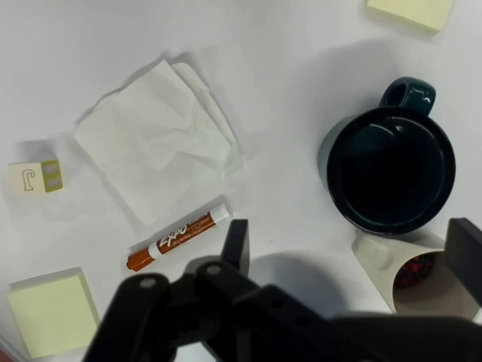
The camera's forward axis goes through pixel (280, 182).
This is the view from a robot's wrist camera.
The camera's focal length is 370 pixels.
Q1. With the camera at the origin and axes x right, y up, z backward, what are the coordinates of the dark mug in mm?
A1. (108, 29, -378)

